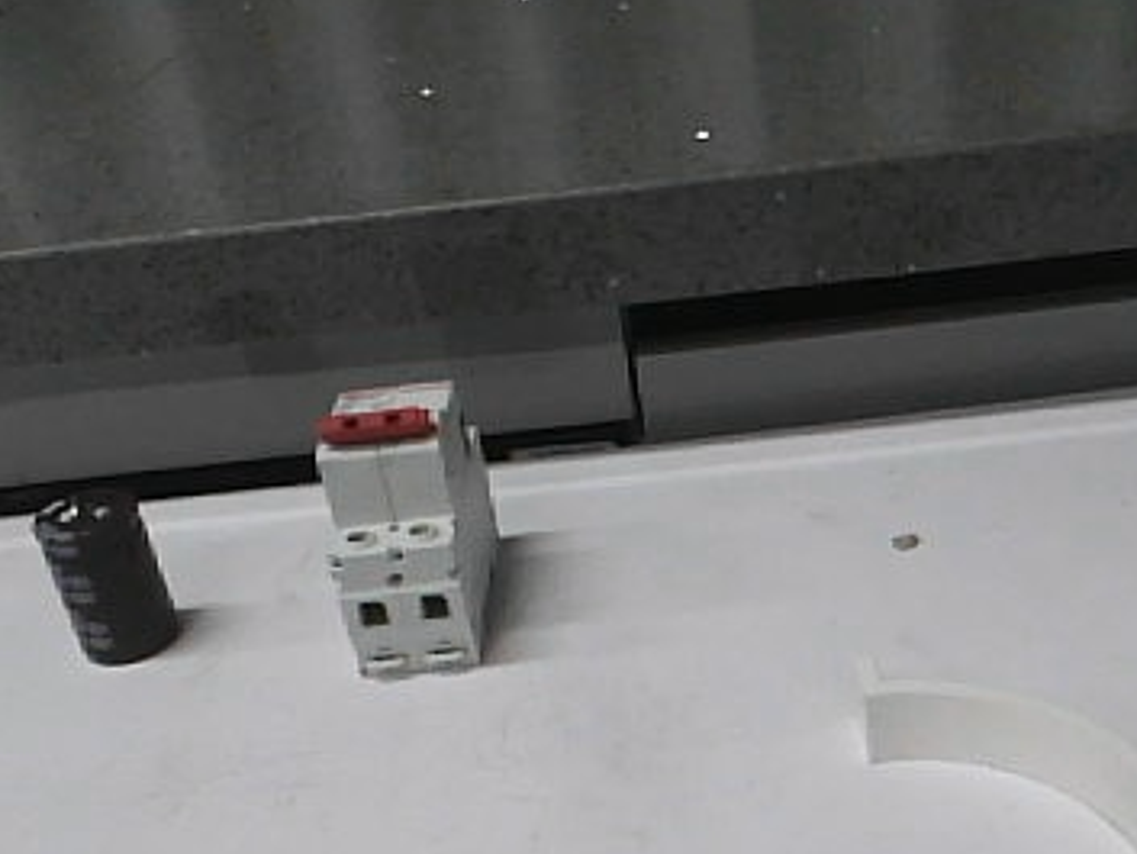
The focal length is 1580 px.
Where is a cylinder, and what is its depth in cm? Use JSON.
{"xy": [88, 533], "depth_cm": 46.2}
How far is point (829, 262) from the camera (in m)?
0.52
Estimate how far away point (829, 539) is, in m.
0.51
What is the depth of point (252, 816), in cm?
41.5
